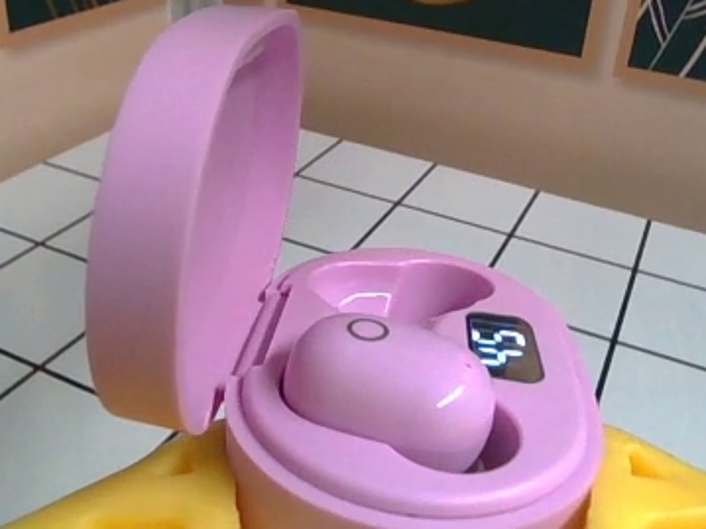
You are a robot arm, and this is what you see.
Please report the distance between the lens and pixel (83, 380). 46.0 cm.
Depth-wise, which is further back, pixel (565, 490) or pixel (93, 58)? Pixel (93, 58).
closer one? pixel (465, 319) / pixel (630, 138) Pixel (465, 319).
Roughly how far is pixel (378, 71) from pixel (83, 380) in the actual scene? 45.4 cm.
